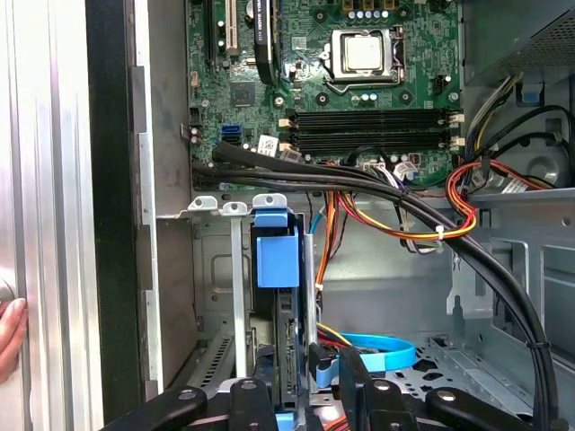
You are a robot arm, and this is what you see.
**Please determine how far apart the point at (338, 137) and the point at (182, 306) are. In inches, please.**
7.7 in

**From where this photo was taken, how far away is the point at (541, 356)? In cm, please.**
20.2 cm

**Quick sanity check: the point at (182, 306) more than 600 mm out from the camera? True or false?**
false

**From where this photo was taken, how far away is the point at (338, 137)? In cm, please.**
31.4 cm

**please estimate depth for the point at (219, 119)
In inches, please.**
12.5 in

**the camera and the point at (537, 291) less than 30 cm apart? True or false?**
true

